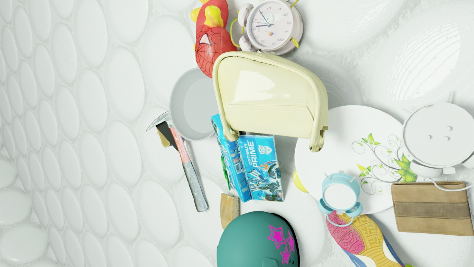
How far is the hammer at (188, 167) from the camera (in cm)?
102.9
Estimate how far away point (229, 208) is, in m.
0.95
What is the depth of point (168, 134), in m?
1.04
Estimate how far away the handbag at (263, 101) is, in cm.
66.9
